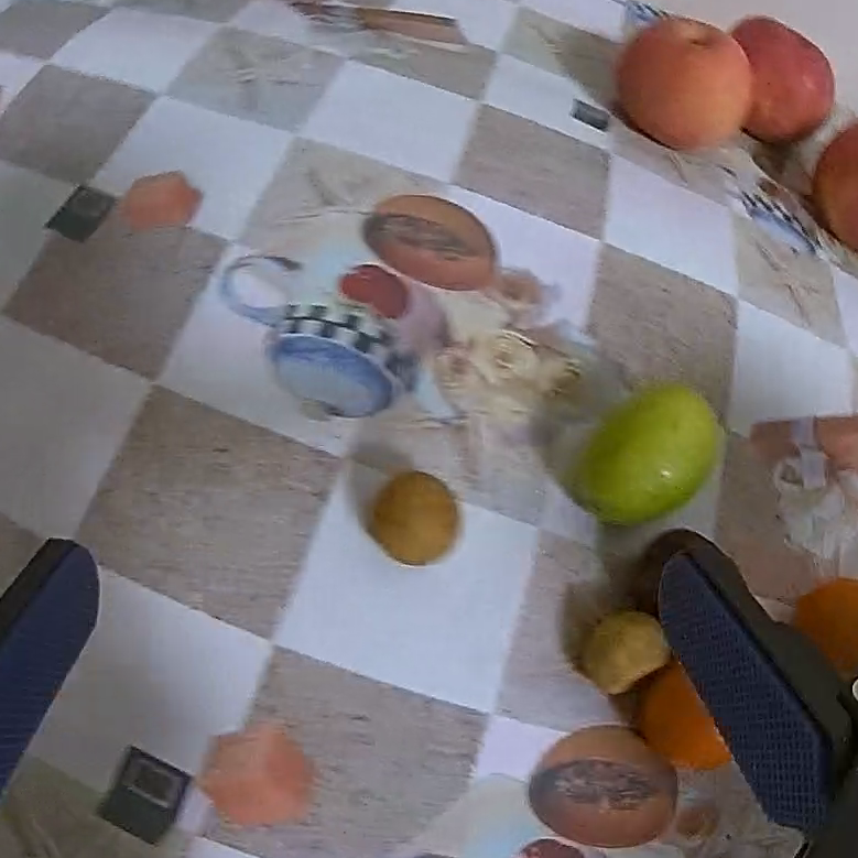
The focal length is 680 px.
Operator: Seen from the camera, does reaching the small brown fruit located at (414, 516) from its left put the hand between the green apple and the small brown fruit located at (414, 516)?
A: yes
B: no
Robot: B
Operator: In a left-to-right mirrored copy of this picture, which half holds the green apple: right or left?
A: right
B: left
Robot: B
